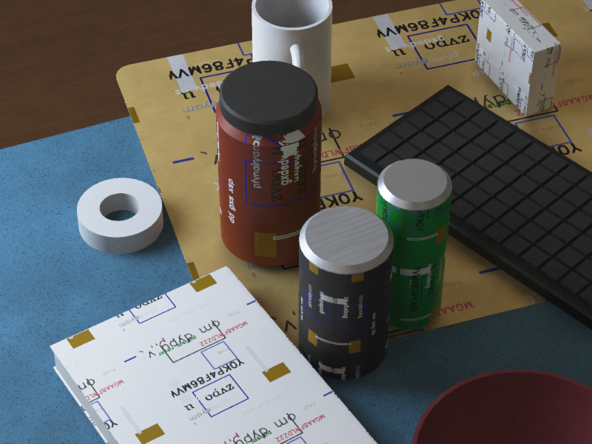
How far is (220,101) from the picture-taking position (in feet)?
3.945

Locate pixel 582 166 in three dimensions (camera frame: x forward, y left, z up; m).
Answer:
(1.349, -0.235, 0.045)

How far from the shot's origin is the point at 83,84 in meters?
2.839

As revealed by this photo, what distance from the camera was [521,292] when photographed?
4.159 ft

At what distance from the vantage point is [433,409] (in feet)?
3.692

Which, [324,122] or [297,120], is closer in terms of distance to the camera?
[297,120]

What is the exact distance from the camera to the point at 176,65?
4.800 ft

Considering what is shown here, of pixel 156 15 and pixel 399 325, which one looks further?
pixel 156 15

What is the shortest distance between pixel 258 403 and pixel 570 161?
1.201 ft

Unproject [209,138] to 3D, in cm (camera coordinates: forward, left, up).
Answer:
(139.4, 7.3, 7.1)

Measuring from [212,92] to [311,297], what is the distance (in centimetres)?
34.1

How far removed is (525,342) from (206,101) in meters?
0.372

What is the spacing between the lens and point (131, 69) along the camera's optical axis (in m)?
1.459

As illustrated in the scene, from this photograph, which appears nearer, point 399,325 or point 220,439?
point 220,439

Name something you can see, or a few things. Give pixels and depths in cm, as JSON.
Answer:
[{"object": "box", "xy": [518, 54], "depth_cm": 139.0}, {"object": "can", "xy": [416, 237], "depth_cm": 116.5}]

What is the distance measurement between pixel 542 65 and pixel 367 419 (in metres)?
0.373

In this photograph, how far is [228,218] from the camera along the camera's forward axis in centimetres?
126.5

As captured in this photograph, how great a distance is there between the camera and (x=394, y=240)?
1.173 meters
